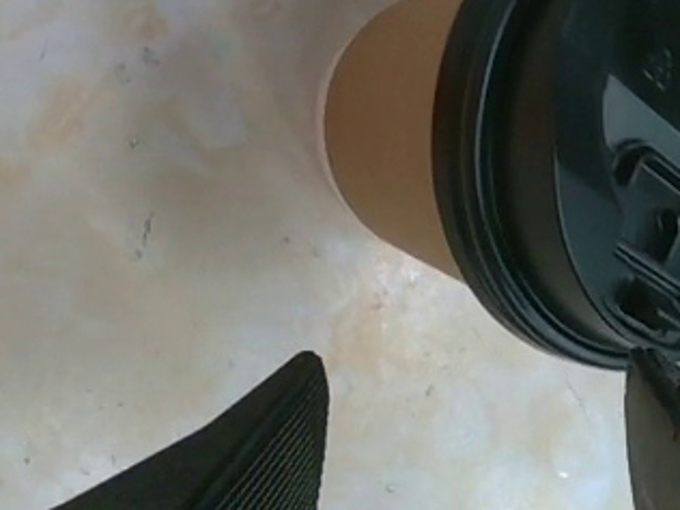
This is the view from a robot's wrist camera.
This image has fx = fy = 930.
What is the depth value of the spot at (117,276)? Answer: 222 mm.
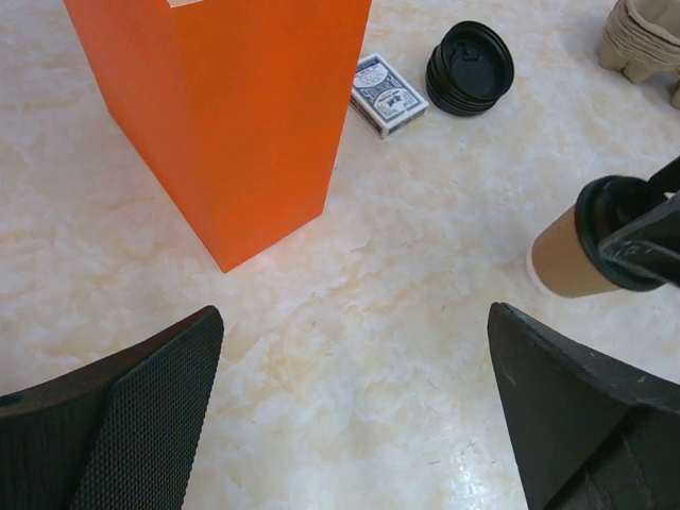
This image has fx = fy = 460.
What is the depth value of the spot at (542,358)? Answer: 104 mm.
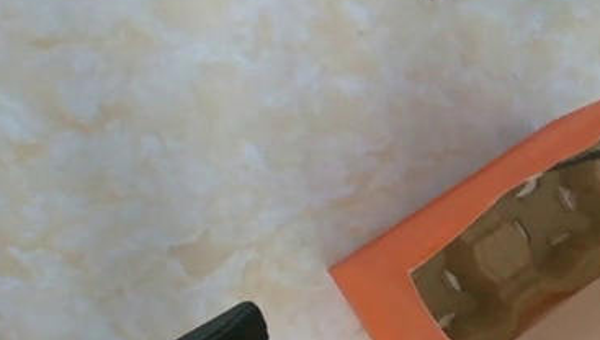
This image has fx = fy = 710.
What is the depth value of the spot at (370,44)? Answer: 546 mm.
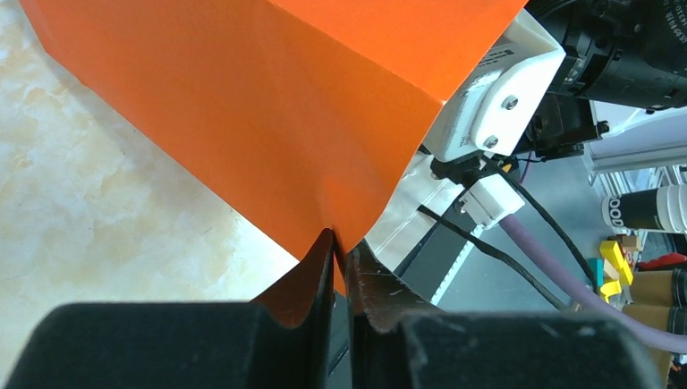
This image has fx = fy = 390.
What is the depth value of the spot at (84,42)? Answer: 195 mm.
